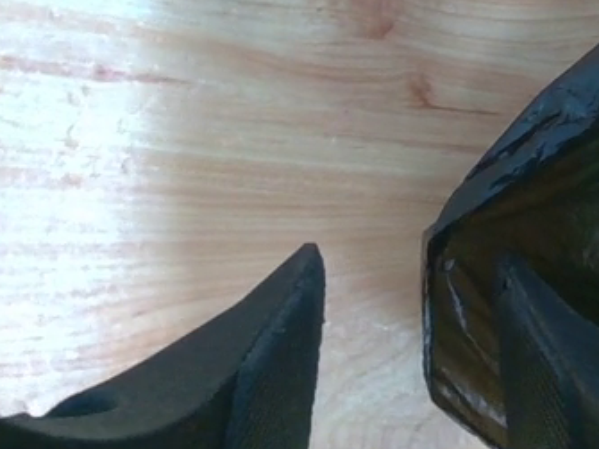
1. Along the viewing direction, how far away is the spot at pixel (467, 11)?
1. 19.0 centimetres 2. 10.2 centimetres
1. 19.0 centimetres
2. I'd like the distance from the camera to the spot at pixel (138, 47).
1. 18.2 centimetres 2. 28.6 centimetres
1. 18.2 centimetres
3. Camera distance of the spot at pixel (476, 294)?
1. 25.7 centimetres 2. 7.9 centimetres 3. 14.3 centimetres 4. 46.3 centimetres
3. 14.3 centimetres
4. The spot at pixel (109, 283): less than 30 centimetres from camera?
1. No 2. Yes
2. Yes
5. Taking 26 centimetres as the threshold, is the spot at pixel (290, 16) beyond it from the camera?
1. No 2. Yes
1. No
